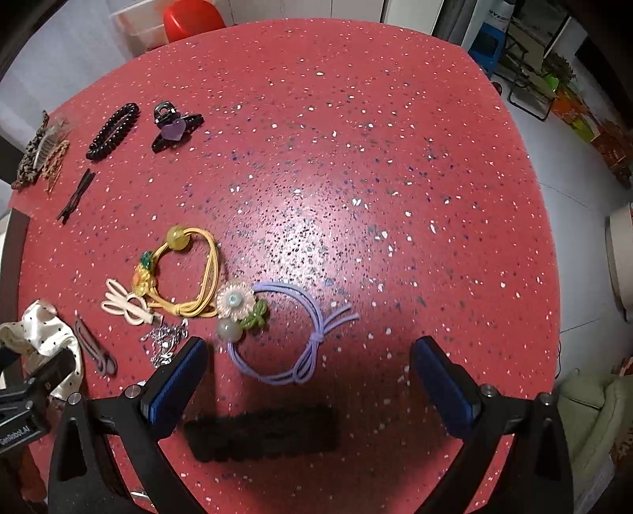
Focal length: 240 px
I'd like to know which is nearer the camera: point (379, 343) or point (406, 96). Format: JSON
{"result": "point (379, 343)"}
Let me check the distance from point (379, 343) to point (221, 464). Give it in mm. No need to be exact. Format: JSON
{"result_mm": 117}
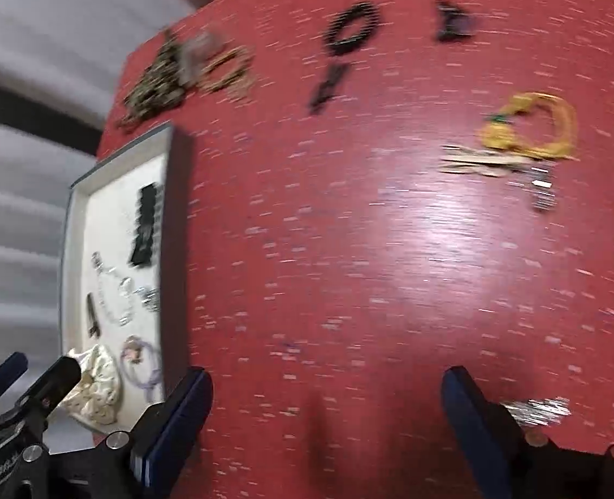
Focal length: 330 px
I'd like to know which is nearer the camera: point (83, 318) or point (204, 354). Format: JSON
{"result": "point (204, 354)"}
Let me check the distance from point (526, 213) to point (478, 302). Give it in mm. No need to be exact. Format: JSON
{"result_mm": 61}
